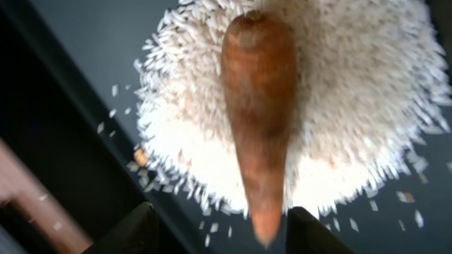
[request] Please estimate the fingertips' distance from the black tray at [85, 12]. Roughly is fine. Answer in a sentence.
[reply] The separation between the fingertips and the black tray measures 11 centimetres.
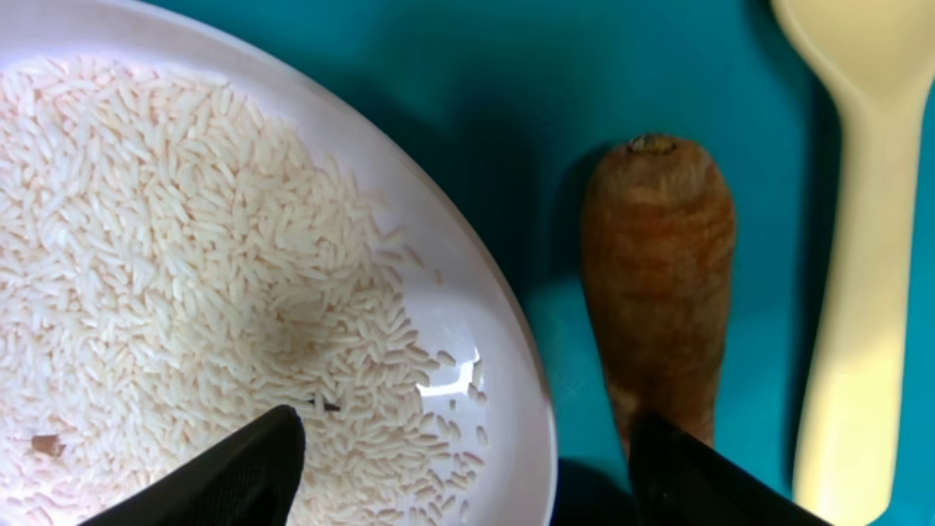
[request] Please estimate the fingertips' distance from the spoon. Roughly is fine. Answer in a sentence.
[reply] The separation between the fingertips and the spoon measures 10 centimetres.
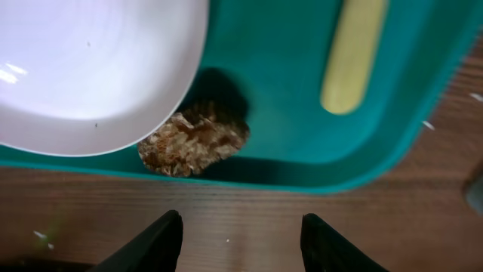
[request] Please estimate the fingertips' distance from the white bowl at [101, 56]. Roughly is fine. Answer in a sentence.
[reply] The separation between the fingertips and the white bowl measures 11 centimetres.
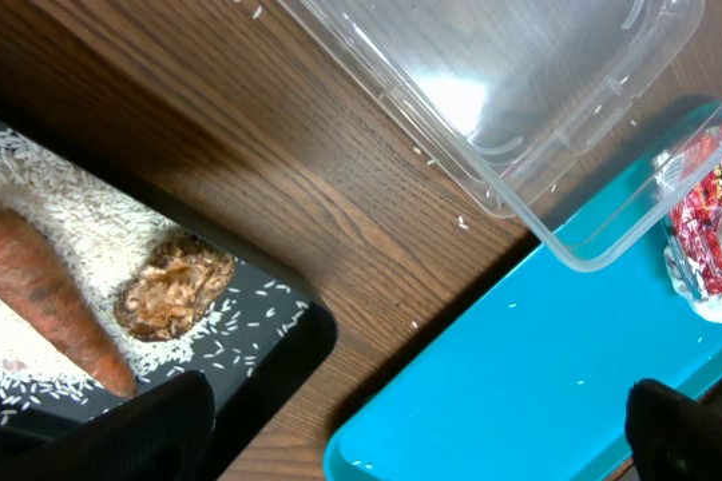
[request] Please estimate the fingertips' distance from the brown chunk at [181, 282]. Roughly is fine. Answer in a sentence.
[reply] The separation between the fingertips and the brown chunk at [181, 282] measures 17 centimetres.
